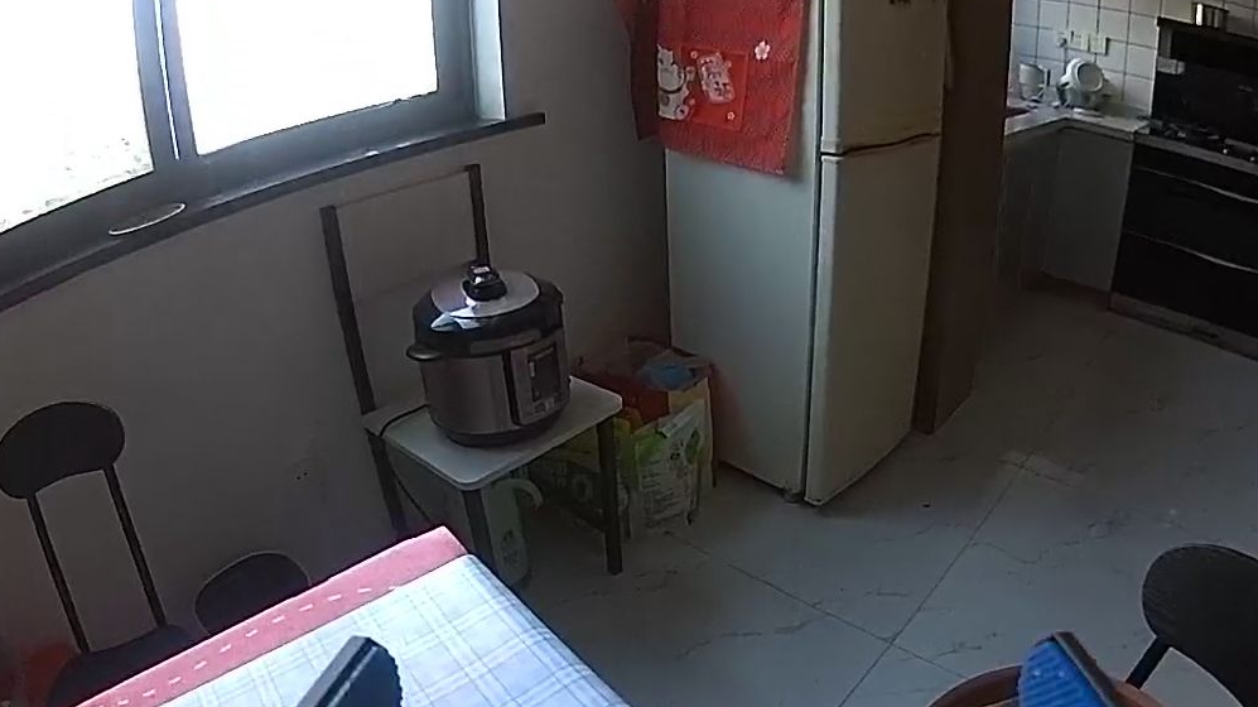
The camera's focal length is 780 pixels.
1. the rice cooker at (485, 327), width
No need to be exact.
1 ft
2. Compute the norm of the vector from the rice cooker at (485, 327) to the fridge at (800, 277). No need to be exact.
2 ft
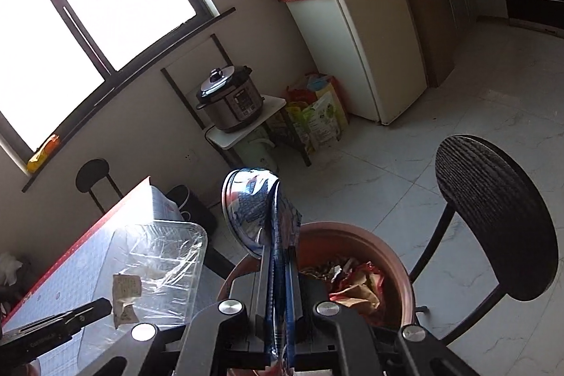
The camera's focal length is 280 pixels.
3. Compute the norm of the vector from the black stool at (92, 171) to the brown round bin at (323, 240). No need to be exact.
4 ft
